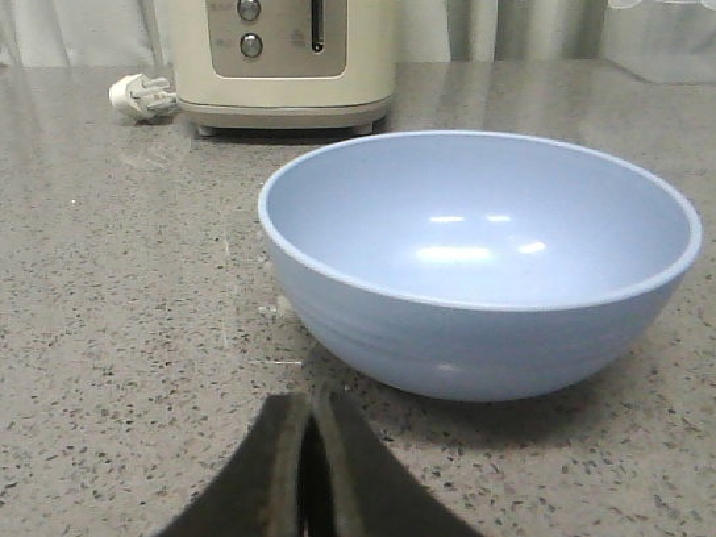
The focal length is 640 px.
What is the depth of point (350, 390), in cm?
21.4
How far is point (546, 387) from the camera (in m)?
0.179
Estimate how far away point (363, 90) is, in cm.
41.0
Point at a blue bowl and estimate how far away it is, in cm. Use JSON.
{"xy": [470, 266], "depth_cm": 26.5}
